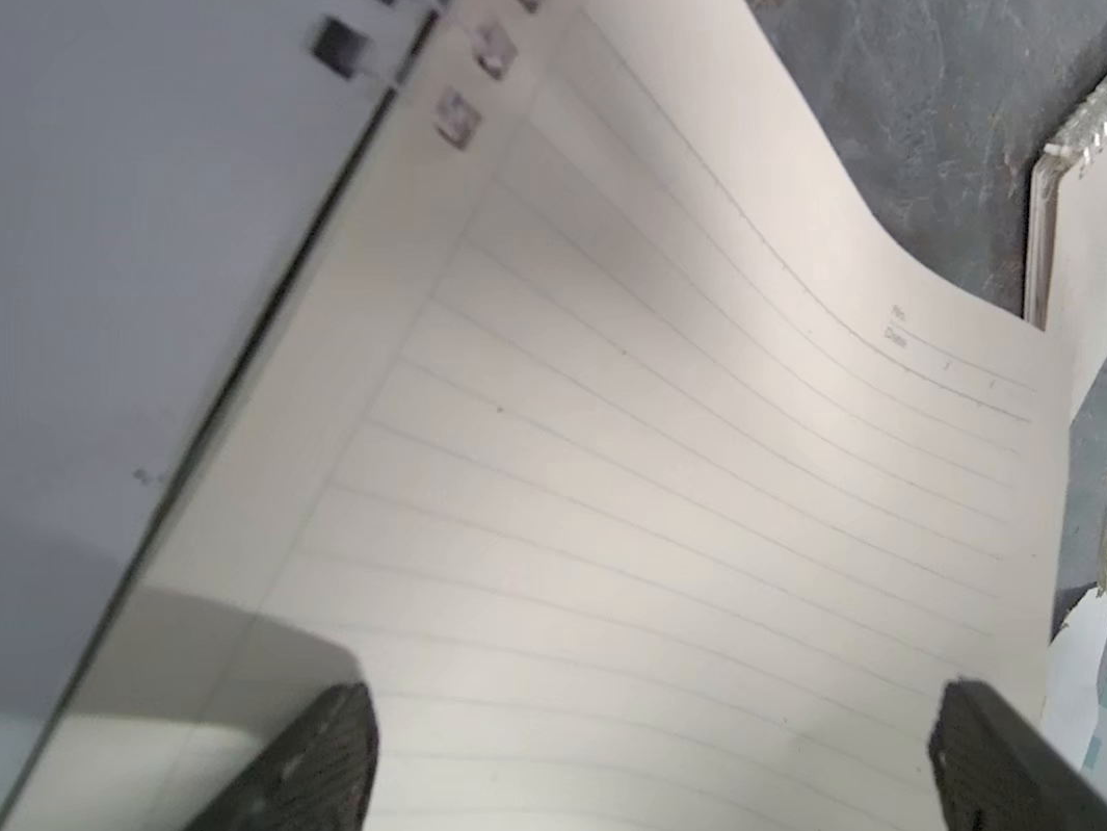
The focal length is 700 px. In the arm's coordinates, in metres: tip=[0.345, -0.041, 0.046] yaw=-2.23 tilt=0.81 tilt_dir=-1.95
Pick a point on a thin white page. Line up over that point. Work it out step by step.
Thin white page: at (633, 465)
Going straight down, the gripper lands at: (504, 621)
Gap right in the image ≈ 0.029 m
Gap up in the image ≈ 0.018 m
Image right, in the arm's axes = (cos(yaw), sin(yaw)) = (cos(-2.23), sin(-2.23)) = (-0.612, -0.790)
Image up, in the arm's axes = (-sin(yaw), cos(yaw)) = (0.790, -0.612)
Move = gap right × image right + gap up × image up = 0.029 × (-0.612, -0.790) + 0.018 × (0.790, -0.612) = (-0.004, -0.034) m
New position = tip + move = (0.345, -0.041) + (-0.004, -0.034) = (0.341, -0.075) m
Length of the move = √((-0.004)² + (-0.034)²) = 0.034 m
Lined up before moving (within 0.02 m)? 0.034 ≥ 0.02, so no
